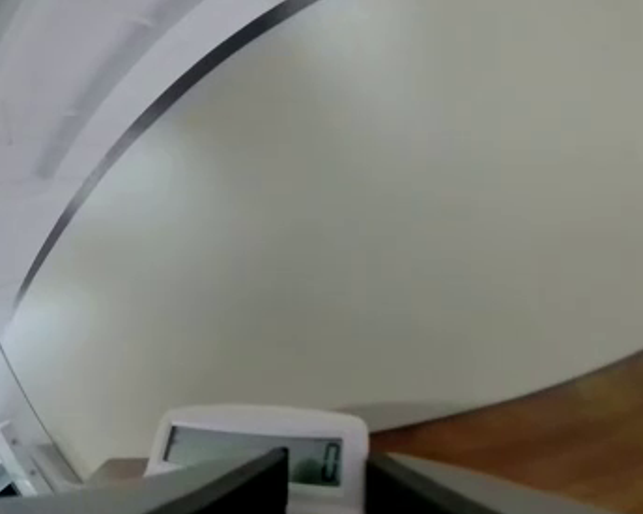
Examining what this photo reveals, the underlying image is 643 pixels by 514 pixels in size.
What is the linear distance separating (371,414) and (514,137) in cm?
17.1

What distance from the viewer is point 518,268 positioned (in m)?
0.124

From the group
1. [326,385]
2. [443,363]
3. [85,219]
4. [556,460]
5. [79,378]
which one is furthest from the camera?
[79,378]

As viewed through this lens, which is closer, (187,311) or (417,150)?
(417,150)

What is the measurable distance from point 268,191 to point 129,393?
0.239 metres

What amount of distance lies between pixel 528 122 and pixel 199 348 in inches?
9.40

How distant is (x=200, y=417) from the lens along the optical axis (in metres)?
0.116

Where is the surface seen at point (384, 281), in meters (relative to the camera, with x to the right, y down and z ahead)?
(0.032, 0.012, 0.144)

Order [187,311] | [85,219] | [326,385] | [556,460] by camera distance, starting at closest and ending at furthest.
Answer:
[556,460] → [326,385] → [187,311] → [85,219]

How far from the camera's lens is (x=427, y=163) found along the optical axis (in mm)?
132

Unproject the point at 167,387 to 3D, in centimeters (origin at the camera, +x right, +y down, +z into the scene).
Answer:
(-13.3, 10.6, 20.5)

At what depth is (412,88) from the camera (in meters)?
0.129

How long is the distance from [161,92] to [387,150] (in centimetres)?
15.5

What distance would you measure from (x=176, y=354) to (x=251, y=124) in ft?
0.554

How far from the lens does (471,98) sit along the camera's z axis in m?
0.122

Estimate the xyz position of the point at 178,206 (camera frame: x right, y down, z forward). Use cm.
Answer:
(-9.2, -3.5, 17.6)

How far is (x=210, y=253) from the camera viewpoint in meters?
0.173

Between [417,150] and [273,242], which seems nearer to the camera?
[417,150]

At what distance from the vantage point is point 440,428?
13.6 centimetres

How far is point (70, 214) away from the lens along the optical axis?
0.216m

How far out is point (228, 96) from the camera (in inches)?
6.16

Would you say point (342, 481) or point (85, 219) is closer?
point (342, 481)

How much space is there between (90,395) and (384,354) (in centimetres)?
34.4
